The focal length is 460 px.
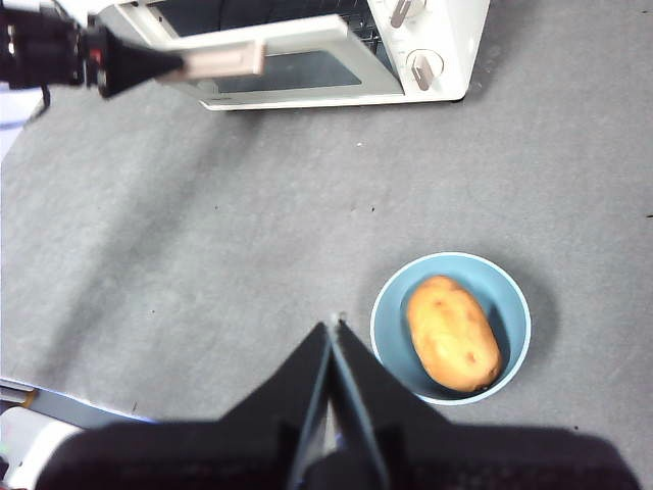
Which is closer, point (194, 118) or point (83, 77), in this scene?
point (83, 77)

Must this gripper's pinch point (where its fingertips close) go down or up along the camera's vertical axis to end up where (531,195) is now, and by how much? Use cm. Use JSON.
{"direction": "up", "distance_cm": 7.1}

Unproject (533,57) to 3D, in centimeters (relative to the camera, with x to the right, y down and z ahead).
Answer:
(21.8, -20.5, 50.8)

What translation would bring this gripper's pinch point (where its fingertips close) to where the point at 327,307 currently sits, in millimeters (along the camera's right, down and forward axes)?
(-8, 39, 331)

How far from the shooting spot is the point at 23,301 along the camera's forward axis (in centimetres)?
65.2

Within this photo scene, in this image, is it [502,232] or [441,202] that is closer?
[502,232]

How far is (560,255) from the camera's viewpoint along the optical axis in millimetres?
401

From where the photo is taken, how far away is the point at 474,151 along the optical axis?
0.482m

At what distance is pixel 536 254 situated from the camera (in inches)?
16.10

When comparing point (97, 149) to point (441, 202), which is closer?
point (441, 202)

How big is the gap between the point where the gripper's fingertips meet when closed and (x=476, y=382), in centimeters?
24.5

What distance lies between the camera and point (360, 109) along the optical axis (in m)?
0.574

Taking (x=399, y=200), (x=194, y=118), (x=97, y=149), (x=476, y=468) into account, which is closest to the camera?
(x=476, y=468)

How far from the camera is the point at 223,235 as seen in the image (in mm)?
565

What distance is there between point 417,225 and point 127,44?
0.324m

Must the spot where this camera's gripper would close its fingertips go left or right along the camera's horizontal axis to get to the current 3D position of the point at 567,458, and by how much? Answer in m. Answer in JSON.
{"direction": "right", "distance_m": 0.027}

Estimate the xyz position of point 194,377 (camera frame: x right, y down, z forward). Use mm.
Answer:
(-148, 141, 486)

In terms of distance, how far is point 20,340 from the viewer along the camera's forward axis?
0.616 meters

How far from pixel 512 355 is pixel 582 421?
6.6cm

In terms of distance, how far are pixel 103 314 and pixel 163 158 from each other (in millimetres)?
241

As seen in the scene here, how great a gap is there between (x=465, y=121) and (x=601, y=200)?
0.534 feet

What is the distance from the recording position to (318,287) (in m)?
0.480

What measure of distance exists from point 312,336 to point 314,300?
1.174 feet

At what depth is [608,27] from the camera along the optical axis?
489 mm

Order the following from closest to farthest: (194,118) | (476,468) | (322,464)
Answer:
1. (476,468)
2. (322,464)
3. (194,118)

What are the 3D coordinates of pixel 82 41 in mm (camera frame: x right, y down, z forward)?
(-218, -175, 399)
